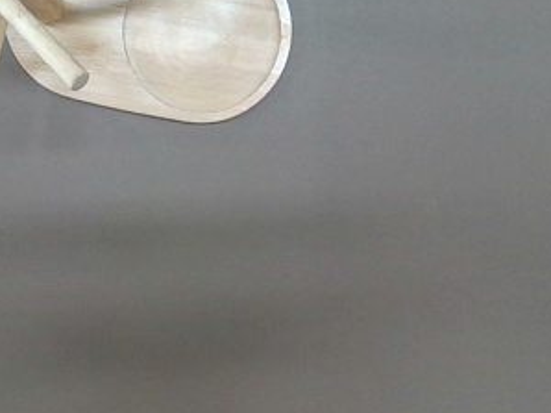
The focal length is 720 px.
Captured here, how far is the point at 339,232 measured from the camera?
1.932 ft

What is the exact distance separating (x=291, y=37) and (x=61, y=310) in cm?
28.2

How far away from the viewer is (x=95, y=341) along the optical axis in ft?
1.88

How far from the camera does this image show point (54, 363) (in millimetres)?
572

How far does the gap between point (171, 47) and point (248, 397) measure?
0.29 m

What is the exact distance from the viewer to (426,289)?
23.90 inches

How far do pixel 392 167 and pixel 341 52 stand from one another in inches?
3.92

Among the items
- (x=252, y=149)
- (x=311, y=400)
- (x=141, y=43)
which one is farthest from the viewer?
(x=311, y=400)

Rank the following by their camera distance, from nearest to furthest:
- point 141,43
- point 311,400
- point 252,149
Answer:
point 141,43, point 252,149, point 311,400

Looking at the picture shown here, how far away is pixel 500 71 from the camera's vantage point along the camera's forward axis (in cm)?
58.7

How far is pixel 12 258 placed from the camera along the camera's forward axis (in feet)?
1.82

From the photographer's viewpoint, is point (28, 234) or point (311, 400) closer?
point (28, 234)

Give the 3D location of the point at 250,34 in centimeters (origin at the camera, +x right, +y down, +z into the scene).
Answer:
(-2.0, -12.9, 54.4)

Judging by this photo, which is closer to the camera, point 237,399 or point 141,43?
point 141,43

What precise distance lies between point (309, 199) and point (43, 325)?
9.41 inches

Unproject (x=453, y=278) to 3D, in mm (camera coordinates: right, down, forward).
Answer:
(144, 59, 609)

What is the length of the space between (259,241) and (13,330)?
8.41 inches

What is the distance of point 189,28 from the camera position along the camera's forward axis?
536 mm

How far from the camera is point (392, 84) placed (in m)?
0.58

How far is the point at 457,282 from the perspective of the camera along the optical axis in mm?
610

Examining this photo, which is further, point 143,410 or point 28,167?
point 143,410

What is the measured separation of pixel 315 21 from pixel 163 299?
0.25m

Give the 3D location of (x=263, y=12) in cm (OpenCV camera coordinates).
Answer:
(-1.0, -14.5, 54.2)
